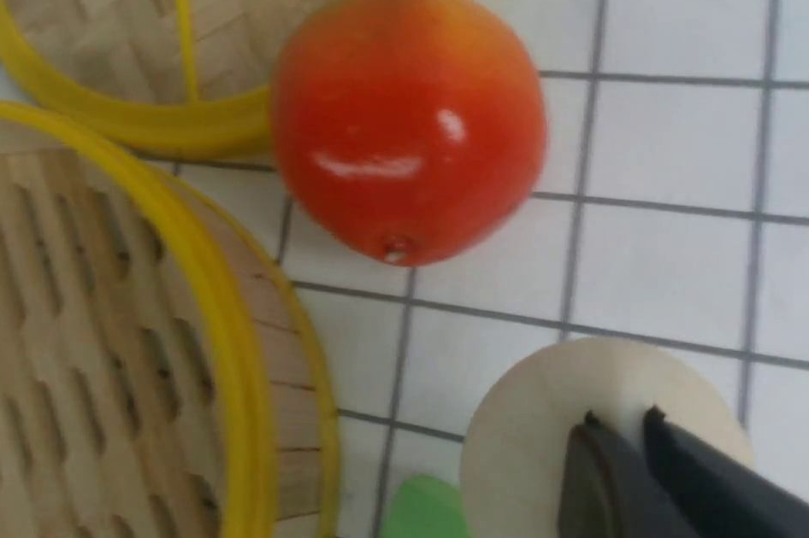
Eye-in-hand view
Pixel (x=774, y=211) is 0.0 centimetres above the table.
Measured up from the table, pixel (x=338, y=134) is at 6.9 centimetres.
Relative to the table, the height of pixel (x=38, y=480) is 2.6 centimetres.
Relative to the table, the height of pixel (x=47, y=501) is 2.6 centimetres.
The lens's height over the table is 24.3 centimetres.
